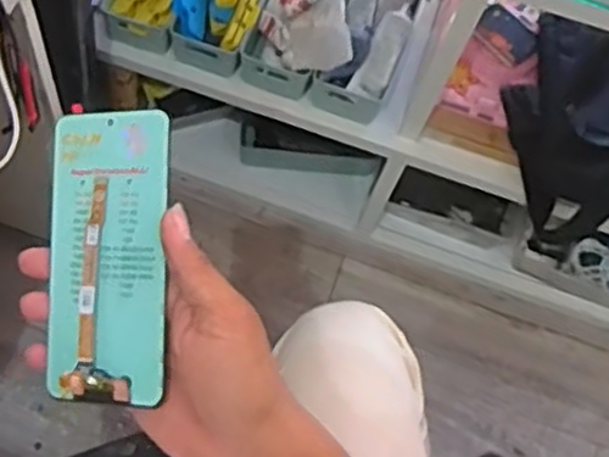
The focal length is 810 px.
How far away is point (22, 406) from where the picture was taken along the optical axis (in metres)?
1.166

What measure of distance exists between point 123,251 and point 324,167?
37.09 inches

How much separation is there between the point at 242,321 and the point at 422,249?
1017 millimetres

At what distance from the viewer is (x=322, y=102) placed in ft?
3.633

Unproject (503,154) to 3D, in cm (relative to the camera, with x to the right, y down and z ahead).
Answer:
(26.2, -10.1, 112.6)

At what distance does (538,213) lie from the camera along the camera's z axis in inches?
43.41

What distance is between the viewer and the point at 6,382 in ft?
3.811

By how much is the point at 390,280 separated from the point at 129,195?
37.52 inches

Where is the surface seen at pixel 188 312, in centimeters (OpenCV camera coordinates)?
(-6.2, 4.4, 42.0)

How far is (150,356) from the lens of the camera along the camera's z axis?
0.425 metres

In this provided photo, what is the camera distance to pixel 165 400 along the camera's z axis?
1.399 feet

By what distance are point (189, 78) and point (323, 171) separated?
316mm

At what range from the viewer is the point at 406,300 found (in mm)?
1348

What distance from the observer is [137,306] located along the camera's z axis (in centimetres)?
42.9

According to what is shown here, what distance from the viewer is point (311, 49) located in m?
1.052

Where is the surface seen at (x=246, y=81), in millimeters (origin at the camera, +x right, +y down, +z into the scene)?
(-84, -205, 1115)

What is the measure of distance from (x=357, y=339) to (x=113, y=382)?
35.3 centimetres

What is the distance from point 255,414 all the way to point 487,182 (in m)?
0.809
